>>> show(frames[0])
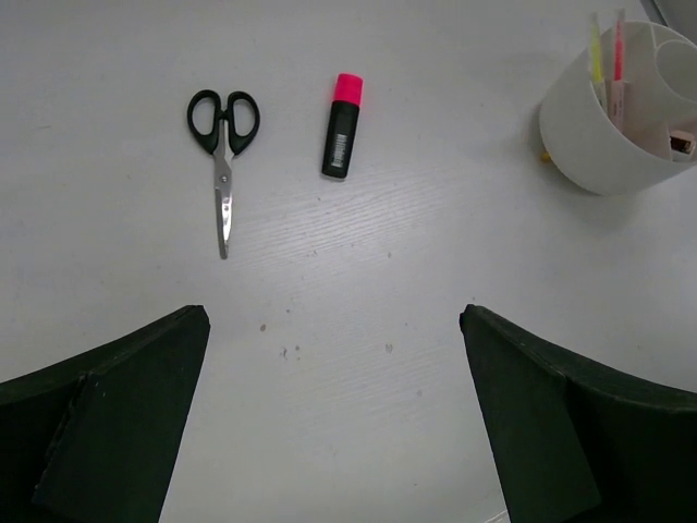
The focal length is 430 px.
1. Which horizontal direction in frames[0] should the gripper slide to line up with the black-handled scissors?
left
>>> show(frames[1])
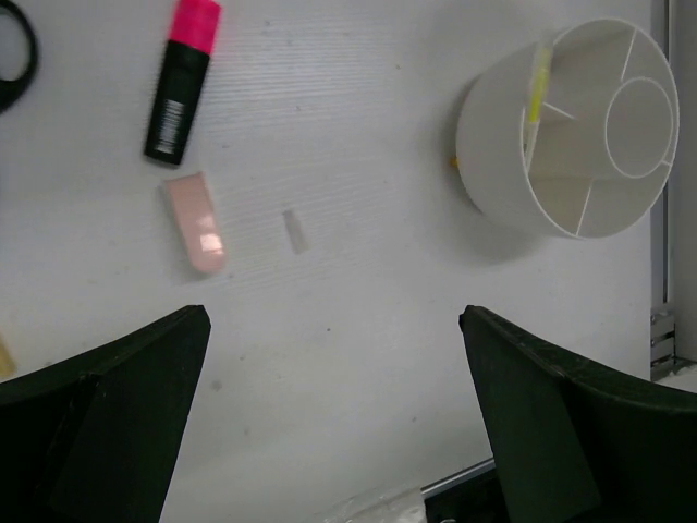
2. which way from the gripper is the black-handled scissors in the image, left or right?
left
